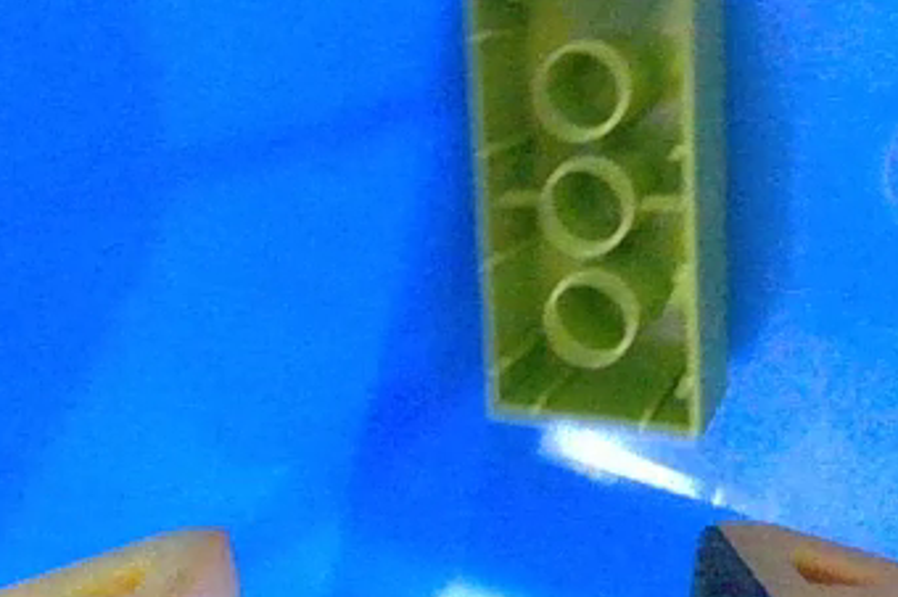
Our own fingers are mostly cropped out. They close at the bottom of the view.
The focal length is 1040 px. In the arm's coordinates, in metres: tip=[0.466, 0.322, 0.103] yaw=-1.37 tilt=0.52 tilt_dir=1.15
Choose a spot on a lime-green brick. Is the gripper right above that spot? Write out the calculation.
Lime-green brick: at (592, 196)
Where the gripper would land: (642, 378)
Gap right in the image ≈ -0.008 m
Gap up in the image ≈ 0.025 m
Image right, in the arm's axes = (cos(yaw), sin(yaw)) = (cos(-1.37), sin(-1.37)) = (0.199, -0.980)
Image up, in the arm's axes = (-sin(yaw), cos(yaw)) = (0.980, 0.199)
Move = gap right · image right + gap up · image up = -0.008 · (0.199, -0.980) + 0.025 · (0.980, 0.199) = (0.023, 0.013) m
New position = tip + move = (0.466, 0.322) + (0.023, 0.013) = (0.489, 0.335) m
Distance to move = √(0.023² + 0.013²) = 0.026 m
Lined up (within 0.02 m)? 0.026 ≥ 0.02, so no
